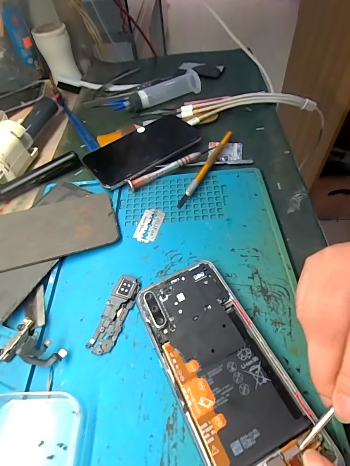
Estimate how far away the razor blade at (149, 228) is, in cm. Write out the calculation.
Edge pixels: (157, 209), (141, 242)
Actual size across the view ≈ 3.7 cm
Apparent size = sqrt((157 - 141)^2 + (242 - 209)^2) = 37 px
Focal length ≈ 270 px
Distance from the camera = focal length * actual size / apparent size = 270 * 3.7 / 37 = 27.0 cm
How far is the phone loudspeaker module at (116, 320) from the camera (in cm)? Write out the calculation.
Edge pixels: (133, 276), (95, 355)
Actual size across the view ≈ 7.1 cm
Apparent size = sqrt((133 - 95)^2 + (355 - 276)^2) = 88 px
Distance from the camera = focal length * actual size / apparent size = 270 * 7.1 / 88 = 21.8 cm
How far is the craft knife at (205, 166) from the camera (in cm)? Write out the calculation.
Edge pixels: (230, 131), (178, 208)
Actual size across the view ≈ 10.7 cm
Apparent size = sqrt((230 - 178)^2 + (208 - 131)^2) = 93 px
Distance from the camera = focal length * actual size / apparent size = 270 * 10.7 / 93 = 31.1 cm
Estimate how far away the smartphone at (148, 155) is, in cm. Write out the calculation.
Edge pixels: (94, 177), (195, 127)
Actual size across the view ≈ 13.8 cm
Apparent size = sqrt((195 - 94)^2 + (177 - 127)^2) = 113 px
Distance from the camera = focal length * actual size / apparent size = 270 * 13.8 / 113 = 33.0 cm
